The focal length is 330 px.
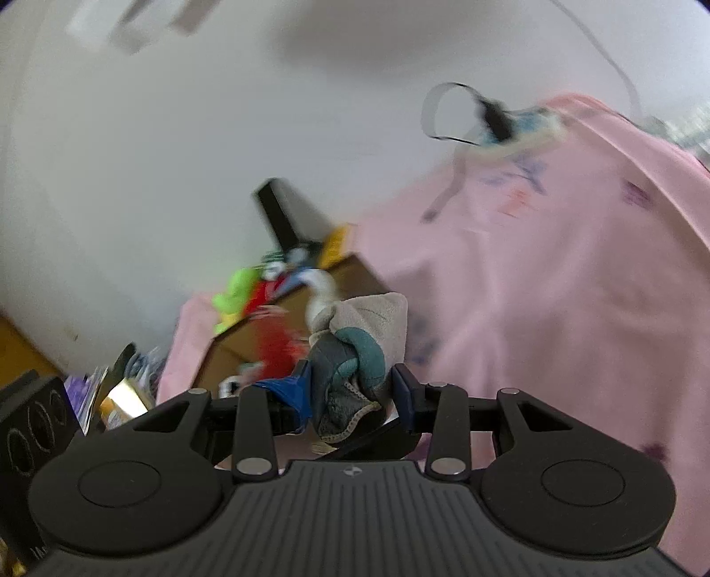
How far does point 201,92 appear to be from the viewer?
56.0cm

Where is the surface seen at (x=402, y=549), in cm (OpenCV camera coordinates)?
(0.7, 3.8, 3.7)

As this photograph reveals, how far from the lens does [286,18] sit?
17.88 inches

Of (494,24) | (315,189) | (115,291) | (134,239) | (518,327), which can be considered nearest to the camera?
(518,327)

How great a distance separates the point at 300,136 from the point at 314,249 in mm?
256

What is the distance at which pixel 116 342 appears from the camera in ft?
4.05

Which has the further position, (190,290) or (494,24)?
(190,290)

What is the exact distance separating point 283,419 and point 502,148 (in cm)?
54.7

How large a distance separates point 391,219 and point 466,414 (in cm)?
57.9

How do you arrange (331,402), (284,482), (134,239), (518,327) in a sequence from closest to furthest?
(284,482) → (331,402) → (518,327) → (134,239)

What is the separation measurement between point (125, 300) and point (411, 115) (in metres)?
1.14

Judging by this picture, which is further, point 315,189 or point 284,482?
point 315,189

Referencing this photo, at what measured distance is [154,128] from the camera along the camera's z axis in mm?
616

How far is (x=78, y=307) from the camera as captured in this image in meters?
1.12

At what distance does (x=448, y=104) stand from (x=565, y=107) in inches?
9.10

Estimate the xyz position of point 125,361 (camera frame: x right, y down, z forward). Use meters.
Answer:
(-0.777, 0.248, 0.911)

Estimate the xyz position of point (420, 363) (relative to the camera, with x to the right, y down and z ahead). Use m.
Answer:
(0.071, 0.081, 0.348)

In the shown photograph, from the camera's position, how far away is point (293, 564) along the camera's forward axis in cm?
3.4

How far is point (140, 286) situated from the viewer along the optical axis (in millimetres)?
970

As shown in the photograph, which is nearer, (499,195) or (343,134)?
(499,195)

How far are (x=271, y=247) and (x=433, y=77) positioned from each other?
54.2 cm

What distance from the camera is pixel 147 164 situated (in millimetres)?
680

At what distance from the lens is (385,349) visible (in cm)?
13.5
